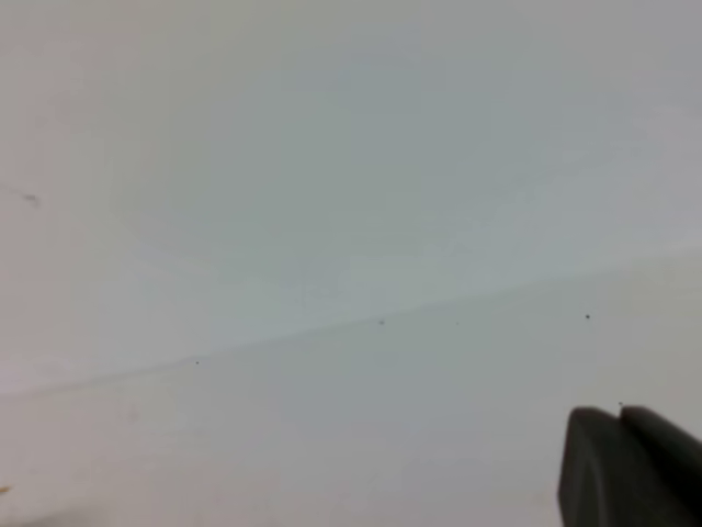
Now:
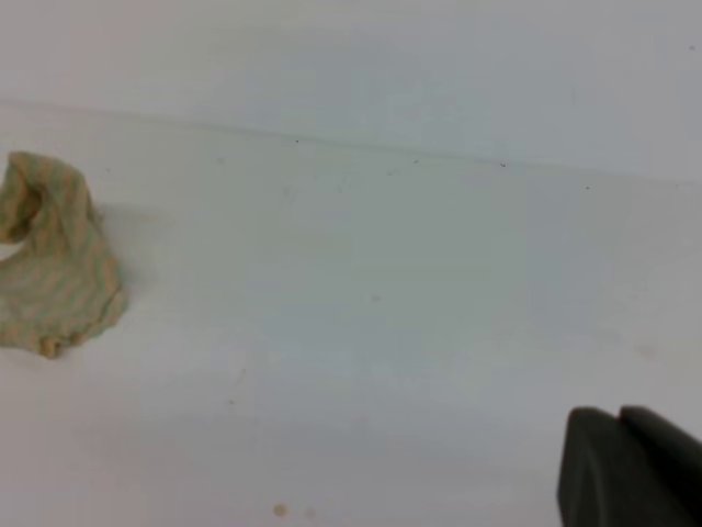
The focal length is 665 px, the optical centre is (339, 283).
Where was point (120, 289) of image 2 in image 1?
out of view
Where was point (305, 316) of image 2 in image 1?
out of view
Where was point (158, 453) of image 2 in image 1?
out of view
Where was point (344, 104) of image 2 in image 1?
[248, 380]
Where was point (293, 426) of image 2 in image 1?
out of view
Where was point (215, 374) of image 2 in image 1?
out of view
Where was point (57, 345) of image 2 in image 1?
out of view
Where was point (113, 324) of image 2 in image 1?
out of view
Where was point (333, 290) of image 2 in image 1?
out of view
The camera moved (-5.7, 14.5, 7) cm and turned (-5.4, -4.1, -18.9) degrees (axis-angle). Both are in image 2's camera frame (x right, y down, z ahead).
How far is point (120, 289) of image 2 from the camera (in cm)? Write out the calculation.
In image 1: out of view, so can't triangulate
Depth by eye ≈ 35.6 cm
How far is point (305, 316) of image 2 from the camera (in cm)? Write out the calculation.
In image 1: out of view, so can't triangulate
Depth by eye ≈ 35.4 cm
